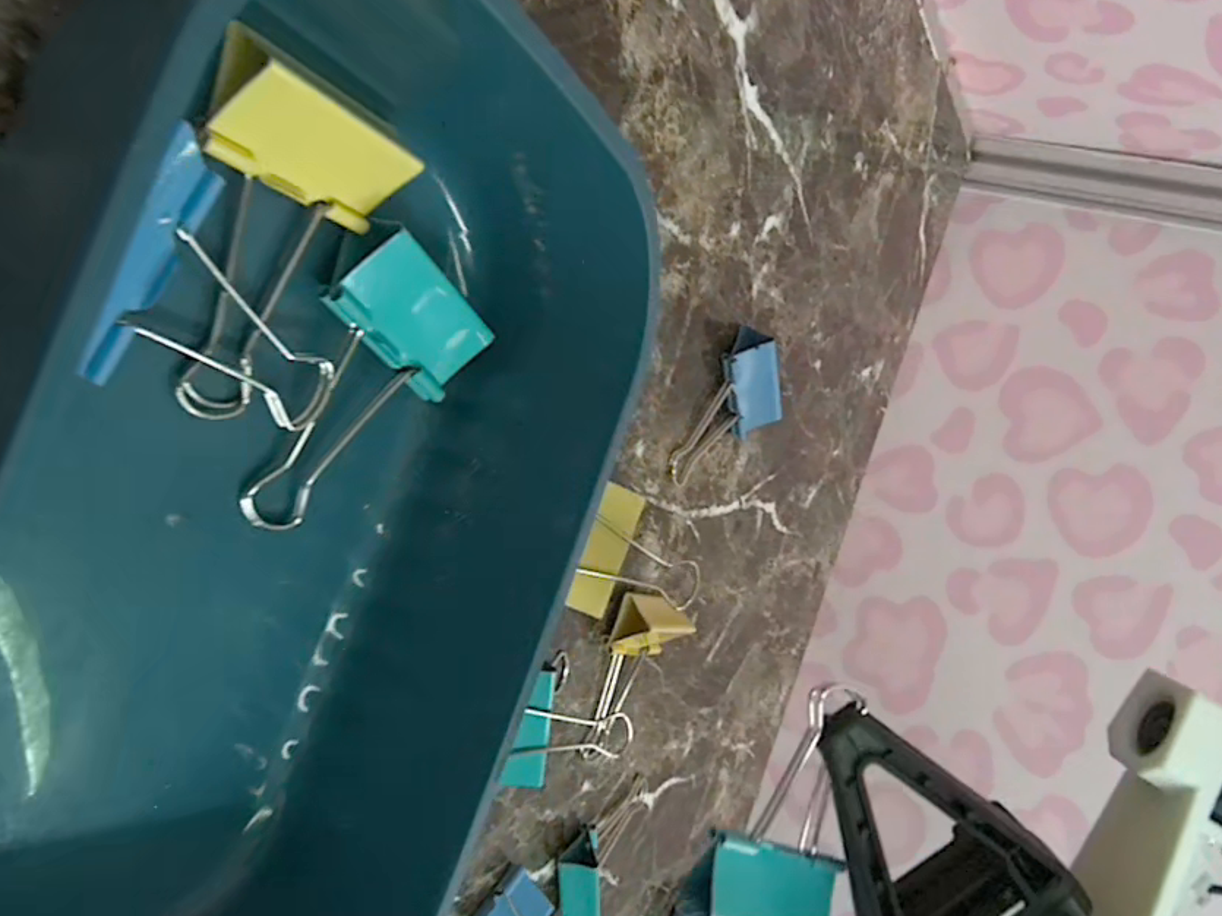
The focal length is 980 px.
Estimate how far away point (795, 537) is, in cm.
64.2
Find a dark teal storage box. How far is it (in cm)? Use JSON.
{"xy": [123, 768], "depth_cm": 25.0}
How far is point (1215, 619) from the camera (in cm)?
70.8
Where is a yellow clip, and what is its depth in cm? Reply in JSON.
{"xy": [289, 135], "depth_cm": 22.7}
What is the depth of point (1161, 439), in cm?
73.8
